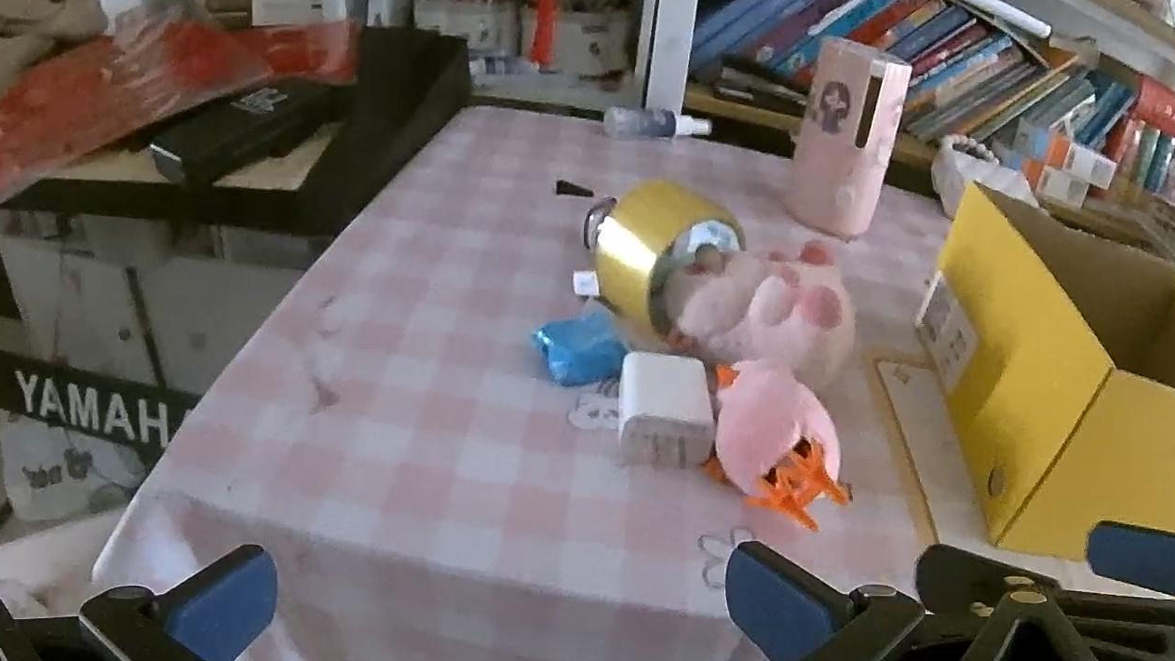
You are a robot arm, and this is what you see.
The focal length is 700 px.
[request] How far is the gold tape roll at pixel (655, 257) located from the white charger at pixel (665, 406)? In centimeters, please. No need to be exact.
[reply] About 8 centimeters
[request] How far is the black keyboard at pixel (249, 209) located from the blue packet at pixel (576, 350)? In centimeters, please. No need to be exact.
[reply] About 33 centimeters
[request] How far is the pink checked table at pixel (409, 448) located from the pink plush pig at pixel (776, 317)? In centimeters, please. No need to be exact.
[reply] About 20 centimeters
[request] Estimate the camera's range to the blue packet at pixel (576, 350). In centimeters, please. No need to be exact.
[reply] About 36 centimeters
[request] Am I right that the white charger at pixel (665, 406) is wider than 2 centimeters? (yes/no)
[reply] Yes
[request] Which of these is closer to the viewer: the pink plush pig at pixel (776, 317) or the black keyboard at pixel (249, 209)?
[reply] The pink plush pig
